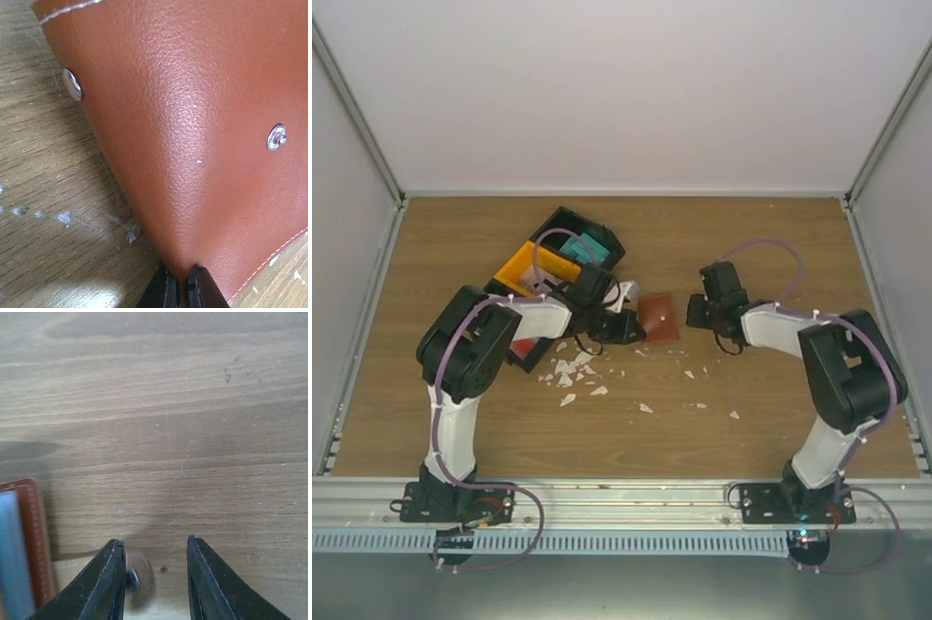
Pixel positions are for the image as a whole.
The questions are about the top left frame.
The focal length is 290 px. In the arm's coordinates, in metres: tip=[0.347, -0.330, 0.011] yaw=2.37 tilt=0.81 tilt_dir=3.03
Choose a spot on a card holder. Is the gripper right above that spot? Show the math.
Card holder: at (196, 126)
Where the gripper would land: (182, 286)
Gap right in the picture ≈ -0.011 m (measured in the arm's xy plane; from this camera angle, the point appears right of the landing spot)
Gap up in the picture ≈ 0.048 m
Picture right, in the arm's axes = (cos(yaw), sin(yaw)) = (cos(2.37), sin(2.37)) = (-0.717, 0.697)
Picture up, in the arm's axes = (-sin(yaw), cos(yaw)) = (-0.697, -0.717)
Move = gap right × picture right + gap up × picture up = -0.011 × (-0.717, 0.697) + 0.048 × (-0.697, -0.717) = (-0.026, -0.042) m
Target = tip + move = (0.347, -0.330) + (-0.026, -0.042) = (0.321, -0.372) m
Length of the move = √((-0.026)² + (-0.042)²) = 0.049 m
Lined up (within 0.02 m)? 0.049 ≥ 0.02, so no
